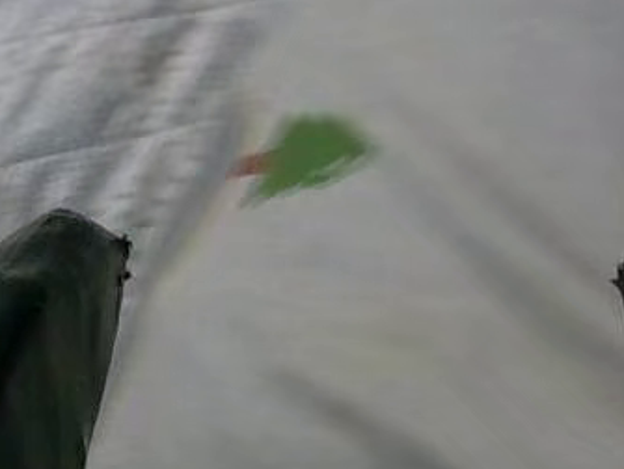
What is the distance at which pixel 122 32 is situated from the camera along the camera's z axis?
473 millimetres

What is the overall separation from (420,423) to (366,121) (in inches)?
3.95

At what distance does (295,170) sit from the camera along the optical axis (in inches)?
9.74

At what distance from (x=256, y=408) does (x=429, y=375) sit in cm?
5.0

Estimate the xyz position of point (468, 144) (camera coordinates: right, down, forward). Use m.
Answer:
(0.045, -0.026, 0.219)

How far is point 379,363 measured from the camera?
194 millimetres

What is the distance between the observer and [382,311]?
201 mm

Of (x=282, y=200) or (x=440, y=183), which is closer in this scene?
(x=440, y=183)

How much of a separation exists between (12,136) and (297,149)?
0.222 meters

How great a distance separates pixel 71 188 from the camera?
39.2 cm

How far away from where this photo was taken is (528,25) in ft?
0.799

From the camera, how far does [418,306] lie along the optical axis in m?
0.197

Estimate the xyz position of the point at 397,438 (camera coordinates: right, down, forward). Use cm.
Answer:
(2.1, 4.9, 18.5)

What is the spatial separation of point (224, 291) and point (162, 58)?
0.269 meters

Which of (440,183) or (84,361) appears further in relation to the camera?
(440,183)

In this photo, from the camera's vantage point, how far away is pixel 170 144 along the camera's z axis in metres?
0.420

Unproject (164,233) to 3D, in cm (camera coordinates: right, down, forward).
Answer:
(-7.3, 0.0, 38.1)

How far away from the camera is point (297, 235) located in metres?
0.229

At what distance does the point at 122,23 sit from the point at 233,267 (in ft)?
0.977

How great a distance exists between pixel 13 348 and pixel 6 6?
46.8 cm

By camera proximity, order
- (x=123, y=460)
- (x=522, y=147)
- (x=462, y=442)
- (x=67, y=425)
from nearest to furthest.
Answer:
(x=67, y=425), (x=462, y=442), (x=522, y=147), (x=123, y=460)

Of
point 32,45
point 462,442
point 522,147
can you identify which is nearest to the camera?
point 462,442

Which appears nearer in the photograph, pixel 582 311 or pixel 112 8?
pixel 582 311
